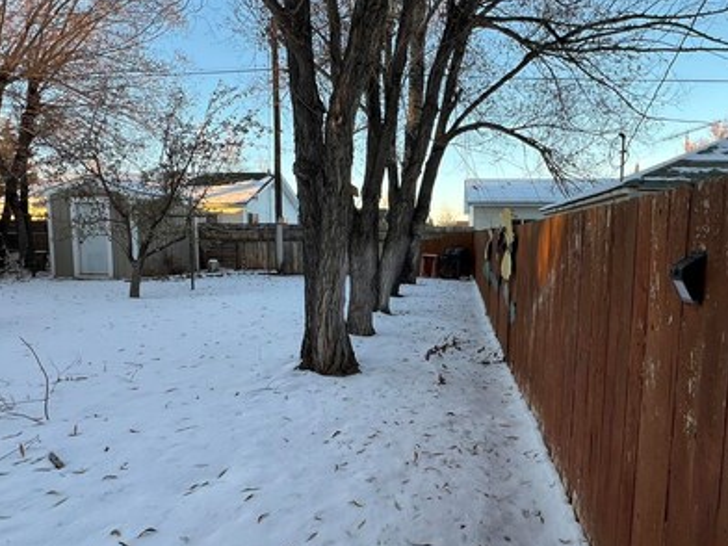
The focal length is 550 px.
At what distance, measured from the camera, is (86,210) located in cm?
1647

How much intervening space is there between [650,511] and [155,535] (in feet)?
7.14

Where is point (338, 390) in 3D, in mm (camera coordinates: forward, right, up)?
(4854, -191, -1038)

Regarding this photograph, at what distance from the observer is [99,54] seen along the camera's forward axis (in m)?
17.1

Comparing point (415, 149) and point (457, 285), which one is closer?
point (415, 149)

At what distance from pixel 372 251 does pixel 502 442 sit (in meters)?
4.29

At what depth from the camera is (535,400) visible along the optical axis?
4.22 m

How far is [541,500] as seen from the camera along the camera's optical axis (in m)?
3.07

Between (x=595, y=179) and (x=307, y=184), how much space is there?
8439 mm

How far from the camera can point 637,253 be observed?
1.99 m

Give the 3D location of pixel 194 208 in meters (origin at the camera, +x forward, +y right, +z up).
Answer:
(14.73, -4.19, 1.61)

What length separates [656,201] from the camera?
1852mm

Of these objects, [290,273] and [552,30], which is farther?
[290,273]

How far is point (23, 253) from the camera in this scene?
18.2 meters

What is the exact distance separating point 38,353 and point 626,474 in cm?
656

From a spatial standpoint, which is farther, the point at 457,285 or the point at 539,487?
the point at 457,285

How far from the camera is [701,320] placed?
4.65 feet

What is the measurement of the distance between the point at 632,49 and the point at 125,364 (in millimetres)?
7203

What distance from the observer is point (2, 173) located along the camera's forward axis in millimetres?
14437

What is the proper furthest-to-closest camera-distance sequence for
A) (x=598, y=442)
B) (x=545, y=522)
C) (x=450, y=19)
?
(x=450, y=19), (x=545, y=522), (x=598, y=442)

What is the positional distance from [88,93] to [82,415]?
14528 mm

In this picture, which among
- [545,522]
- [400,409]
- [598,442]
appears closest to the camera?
[598,442]

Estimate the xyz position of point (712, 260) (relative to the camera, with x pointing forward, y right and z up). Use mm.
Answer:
(1363, 945, 34)
